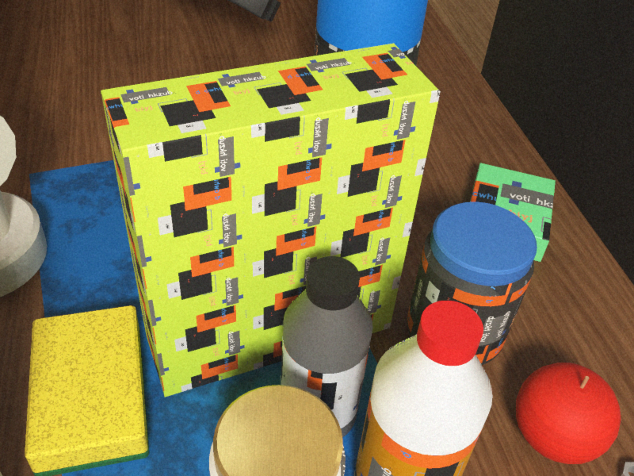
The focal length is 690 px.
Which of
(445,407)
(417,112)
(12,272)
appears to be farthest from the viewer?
(12,272)

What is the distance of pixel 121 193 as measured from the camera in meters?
0.41

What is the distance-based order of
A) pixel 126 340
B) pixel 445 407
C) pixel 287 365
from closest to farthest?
pixel 445 407
pixel 287 365
pixel 126 340

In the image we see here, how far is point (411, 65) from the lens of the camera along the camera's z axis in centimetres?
40.7

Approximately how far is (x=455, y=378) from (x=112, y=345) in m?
0.26

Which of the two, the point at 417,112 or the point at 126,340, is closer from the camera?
the point at 417,112

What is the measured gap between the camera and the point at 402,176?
42.6 cm

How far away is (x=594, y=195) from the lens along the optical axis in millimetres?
928

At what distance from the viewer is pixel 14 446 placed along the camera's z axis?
0.45m

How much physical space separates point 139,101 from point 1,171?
0.591 feet

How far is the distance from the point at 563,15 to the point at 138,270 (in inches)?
30.28

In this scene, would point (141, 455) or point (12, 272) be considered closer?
point (141, 455)

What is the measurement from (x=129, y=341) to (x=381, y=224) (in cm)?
19.5

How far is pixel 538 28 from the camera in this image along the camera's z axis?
3.346 ft

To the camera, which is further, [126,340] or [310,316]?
[126,340]

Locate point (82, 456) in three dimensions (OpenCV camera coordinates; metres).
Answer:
(-0.147, 0.137, 0.431)

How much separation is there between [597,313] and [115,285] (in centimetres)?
39.7

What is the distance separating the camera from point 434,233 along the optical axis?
469 millimetres

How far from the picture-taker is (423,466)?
0.36m

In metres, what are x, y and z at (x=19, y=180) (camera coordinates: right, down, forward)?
(-0.279, -0.054, 0.642)

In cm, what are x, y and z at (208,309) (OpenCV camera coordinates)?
(-7.0, 4.5, 43.8)

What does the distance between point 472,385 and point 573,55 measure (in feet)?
2.41

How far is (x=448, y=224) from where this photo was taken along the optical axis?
474 millimetres
